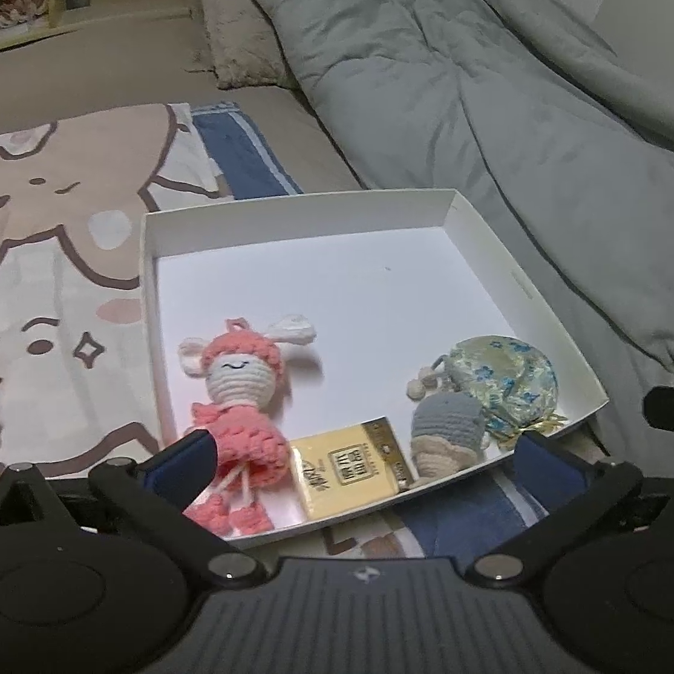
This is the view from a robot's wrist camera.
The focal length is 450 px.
**Tell me the width of the grey crochet toy at pixel (449,421) in the real world.**
5 cm

**What's the camera's distance to the pink crochet doll at pixel (240,366)?**
27 cm

**Which would the camera see as farther away: the grey crochet toy at pixel (449,421) or the white shallow box at pixel (395,276)?**
the white shallow box

